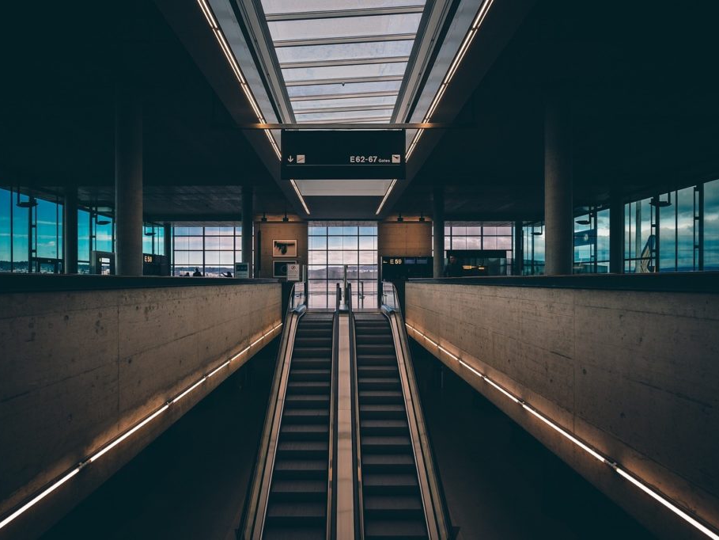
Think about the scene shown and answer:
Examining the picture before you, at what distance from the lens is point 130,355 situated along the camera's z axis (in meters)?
4.67

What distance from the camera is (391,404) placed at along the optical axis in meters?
9.41

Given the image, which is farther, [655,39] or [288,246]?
[288,246]

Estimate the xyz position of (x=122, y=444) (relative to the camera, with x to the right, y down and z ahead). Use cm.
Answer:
(-276, 203, 441)

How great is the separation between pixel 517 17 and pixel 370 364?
835cm

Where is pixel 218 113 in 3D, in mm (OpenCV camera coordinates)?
(-3420, -3778, 9279)

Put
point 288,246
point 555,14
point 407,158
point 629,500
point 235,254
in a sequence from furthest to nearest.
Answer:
point 235,254, point 288,246, point 407,158, point 555,14, point 629,500

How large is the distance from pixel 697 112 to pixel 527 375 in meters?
8.94

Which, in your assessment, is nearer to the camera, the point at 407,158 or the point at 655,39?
the point at 655,39

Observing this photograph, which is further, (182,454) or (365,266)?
(365,266)

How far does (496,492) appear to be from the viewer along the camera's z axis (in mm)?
7657

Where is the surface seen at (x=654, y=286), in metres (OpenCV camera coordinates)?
(2.70, 0.15, 3.68)

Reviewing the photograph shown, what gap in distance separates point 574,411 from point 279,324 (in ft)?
40.2

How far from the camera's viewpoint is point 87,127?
10.3 metres

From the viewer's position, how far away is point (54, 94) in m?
8.28

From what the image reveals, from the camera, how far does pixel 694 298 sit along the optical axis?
3.32 meters

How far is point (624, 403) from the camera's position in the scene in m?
3.99

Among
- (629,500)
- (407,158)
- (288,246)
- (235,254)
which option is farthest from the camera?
(235,254)

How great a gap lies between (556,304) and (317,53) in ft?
22.2

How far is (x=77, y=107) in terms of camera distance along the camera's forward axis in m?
8.95

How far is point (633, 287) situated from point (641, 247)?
20.2 metres

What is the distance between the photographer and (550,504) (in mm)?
6782

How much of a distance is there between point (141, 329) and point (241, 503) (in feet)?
13.8
